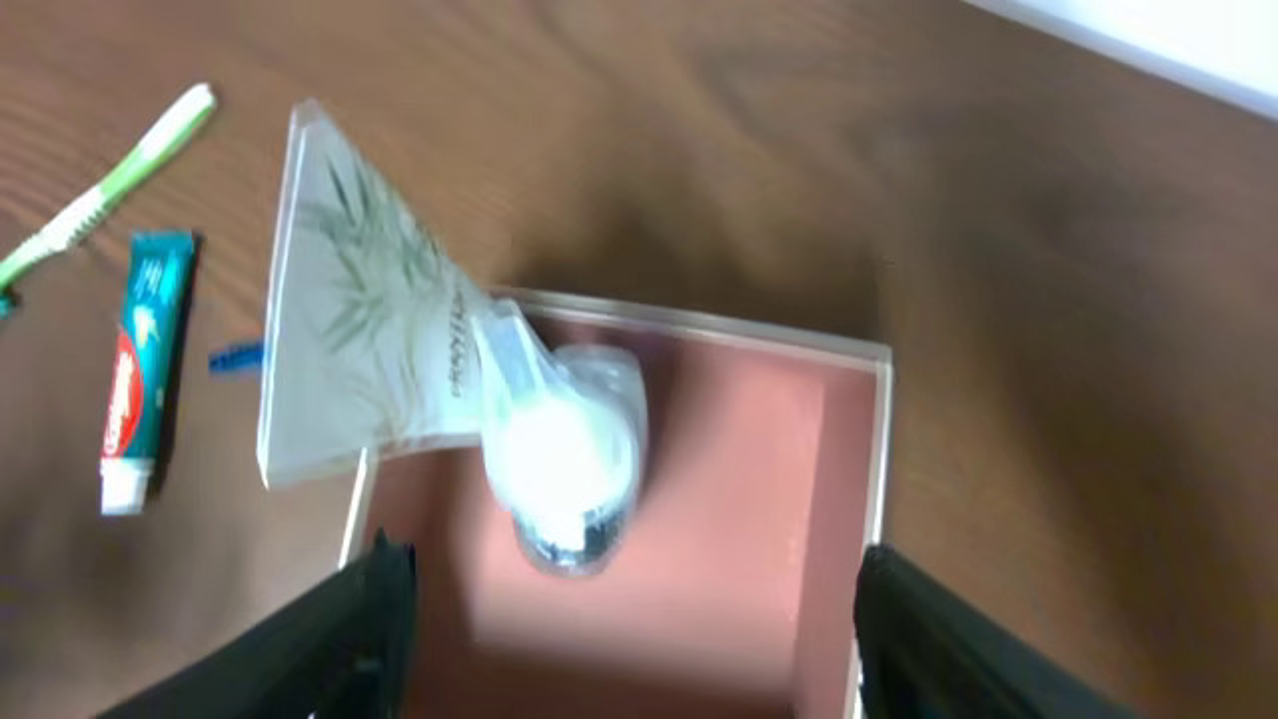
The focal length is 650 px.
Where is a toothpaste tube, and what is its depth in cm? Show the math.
Pixel: (162, 248)
Endpoints: (118, 514), (166, 233)
Size in pixels = sqrt((166 - 118)^2 + (514 - 233)^2) = 285 px
Physical size ≈ 14.7 cm
Distance = focal length * physical size / size in pixels = 650 * 14.7 / 285 = 33.5 cm
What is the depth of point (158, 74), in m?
0.371
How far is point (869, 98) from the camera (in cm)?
35.8
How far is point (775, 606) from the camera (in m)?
0.313
